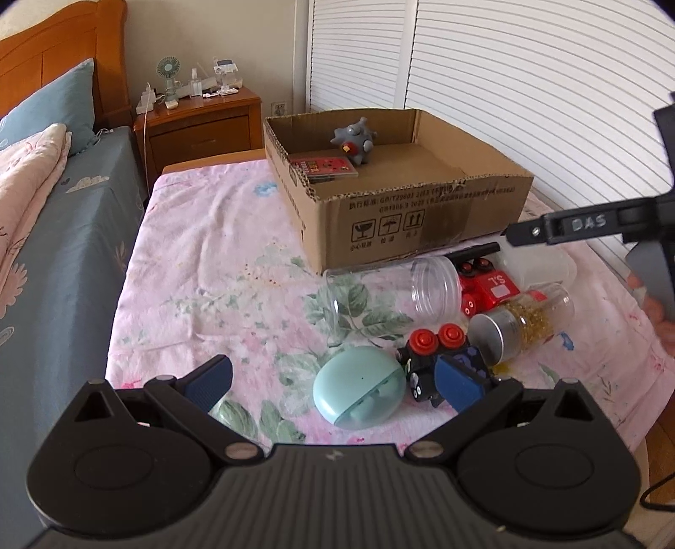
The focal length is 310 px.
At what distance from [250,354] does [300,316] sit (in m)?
0.049

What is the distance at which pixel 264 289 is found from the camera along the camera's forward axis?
256mm

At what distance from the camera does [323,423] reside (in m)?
0.183

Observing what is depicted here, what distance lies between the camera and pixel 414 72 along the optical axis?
2.289 feet

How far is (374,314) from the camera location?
246 mm

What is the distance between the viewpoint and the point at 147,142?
88.0cm

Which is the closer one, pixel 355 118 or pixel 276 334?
pixel 276 334

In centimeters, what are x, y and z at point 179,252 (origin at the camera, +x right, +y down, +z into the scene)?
(-15.5, -3.1, 28.7)

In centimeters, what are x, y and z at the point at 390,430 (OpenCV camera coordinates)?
(3.5, 9.2, 18.0)

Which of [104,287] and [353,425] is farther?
[104,287]

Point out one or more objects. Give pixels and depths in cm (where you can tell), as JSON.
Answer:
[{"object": "wooden nightstand", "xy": [198, 123], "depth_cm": 93.7}, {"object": "mint earbud case", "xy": [359, 393], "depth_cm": 17.6}, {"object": "blue sheet", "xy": [51, 237]}, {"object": "red card pack", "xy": [327, 166], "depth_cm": 36.5}, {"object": "clear jar", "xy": [397, 298]}, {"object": "glitter jar", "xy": [523, 330], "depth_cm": 19.0}]

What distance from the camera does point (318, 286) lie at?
0.854 ft

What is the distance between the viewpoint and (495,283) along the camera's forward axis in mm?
236

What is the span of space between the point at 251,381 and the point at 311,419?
4.8cm

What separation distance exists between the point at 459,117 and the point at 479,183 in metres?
0.514

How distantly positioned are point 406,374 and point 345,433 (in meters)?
0.055

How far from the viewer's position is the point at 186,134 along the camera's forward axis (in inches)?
37.14
